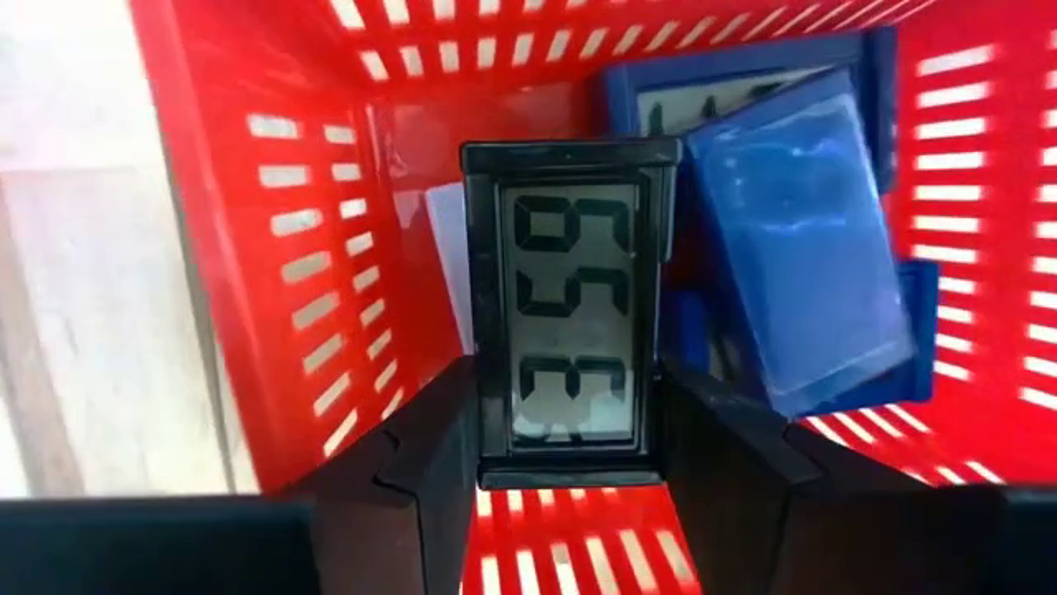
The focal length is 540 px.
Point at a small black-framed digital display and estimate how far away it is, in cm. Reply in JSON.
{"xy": [567, 199], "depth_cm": 8.8}
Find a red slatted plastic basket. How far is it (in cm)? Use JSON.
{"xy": [324, 96], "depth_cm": 9.6}
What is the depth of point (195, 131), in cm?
6.1
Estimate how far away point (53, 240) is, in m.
0.117
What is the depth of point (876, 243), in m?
0.107
